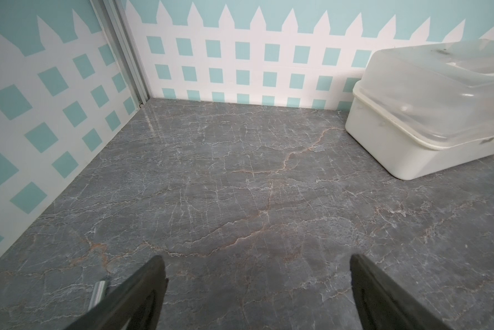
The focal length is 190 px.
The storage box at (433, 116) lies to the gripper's right.
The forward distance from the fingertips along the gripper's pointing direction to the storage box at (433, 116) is 15.2 cm.
